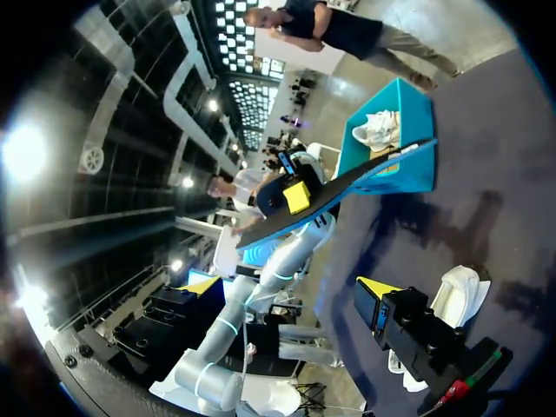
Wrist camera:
Find the distance between the spot at (201, 92) and the camera. [meters] Roughly is fine.
=> ~4.8m
Please tell me the depth of the spot at (144, 212) as seen from the camera. [meters] Roughly is fine.
=> ~4.0m
Distance of the spot at (267, 67) from the lens in meters? Roughly is fine.
=> ~5.2m
Between the spot at (241, 107) and the spot at (361, 347), which is at greater depth?
=> the spot at (241, 107)
Of the two, the spot at (180, 80) and the spot at (402, 164), which is closest to the camera?
=> the spot at (402, 164)
